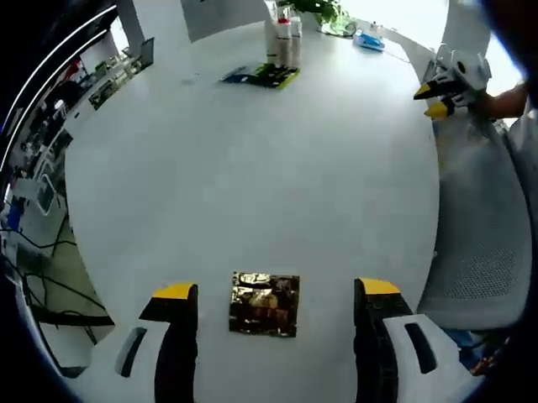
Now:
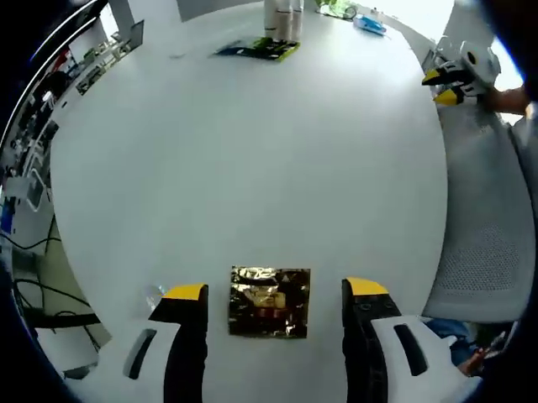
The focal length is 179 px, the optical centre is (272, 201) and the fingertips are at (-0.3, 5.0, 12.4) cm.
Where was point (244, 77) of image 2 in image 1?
[247, 104]
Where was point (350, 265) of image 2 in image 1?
[344, 272]
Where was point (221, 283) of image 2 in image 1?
[223, 286]
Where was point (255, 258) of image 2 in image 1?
[255, 262]
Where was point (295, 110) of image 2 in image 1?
[294, 135]
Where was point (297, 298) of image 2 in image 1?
[287, 301]
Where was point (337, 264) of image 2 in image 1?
[331, 271]
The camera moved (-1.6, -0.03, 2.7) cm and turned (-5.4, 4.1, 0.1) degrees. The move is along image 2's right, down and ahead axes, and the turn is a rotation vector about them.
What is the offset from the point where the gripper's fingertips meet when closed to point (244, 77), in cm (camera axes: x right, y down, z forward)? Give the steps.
Match in image 1: (247, 104)
Lens distortion: too large to triangulate
Depth ≈ 21.9 cm
Right of the camera ≈ -4.2 cm
Down from the camera ≈ -18.6 cm
Offset = (right, down, depth) - fingertips = (-4.2, -18.6, 21.9) - (-0.3, 5.0, 12.4) = (-3.9, -23.6, 9.5) cm
Between the fingers? no
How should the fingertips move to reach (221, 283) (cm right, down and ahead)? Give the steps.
Match in image 1: (223, 286)
Lens distortion: too large to triangulate
Depth ≈ 13.3 cm
Right of the camera ≈ -4.2 cm
Down from the camera ≈ 6.8 cm
Offset = (right, down, depth) - fingertips = (-4.2, 6.8, 13.3) - (-0.3, 5.0, 12.4) = (-3.9, 1.8, 0.9) cm
Between the fingers? maybe
